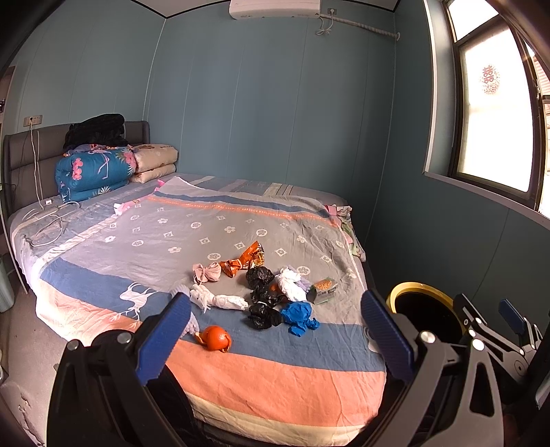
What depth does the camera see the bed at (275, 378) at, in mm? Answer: 302 mm
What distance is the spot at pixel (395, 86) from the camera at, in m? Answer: 1.330 m
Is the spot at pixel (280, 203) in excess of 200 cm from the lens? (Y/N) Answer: N
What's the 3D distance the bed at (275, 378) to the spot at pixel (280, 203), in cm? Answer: 92.8 cm
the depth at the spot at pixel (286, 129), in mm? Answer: 1755 mm
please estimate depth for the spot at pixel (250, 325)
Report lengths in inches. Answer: 16.5 in
